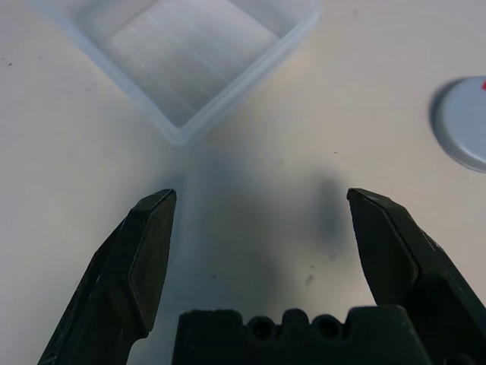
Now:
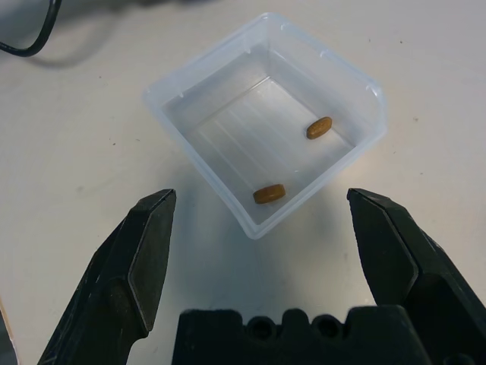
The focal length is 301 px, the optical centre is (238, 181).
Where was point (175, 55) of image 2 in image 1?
out of view
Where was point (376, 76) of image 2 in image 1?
out of view
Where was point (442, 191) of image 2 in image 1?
[381, 85]
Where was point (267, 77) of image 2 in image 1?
out of view
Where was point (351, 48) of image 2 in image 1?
out of view
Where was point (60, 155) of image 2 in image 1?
out of view
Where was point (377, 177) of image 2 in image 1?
[313, 76]
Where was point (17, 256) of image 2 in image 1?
out of view
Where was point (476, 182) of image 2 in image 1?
[415, 73]
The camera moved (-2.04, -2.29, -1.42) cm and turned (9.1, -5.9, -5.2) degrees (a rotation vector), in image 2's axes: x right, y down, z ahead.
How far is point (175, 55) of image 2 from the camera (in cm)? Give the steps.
In image 1: out of view, so can't triangulate
Estimated depth ≈ 23.9 cm
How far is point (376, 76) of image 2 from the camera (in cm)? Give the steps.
In image 1: out of view, so can't triangulate
Estimated depth ≈ 20.5 cm
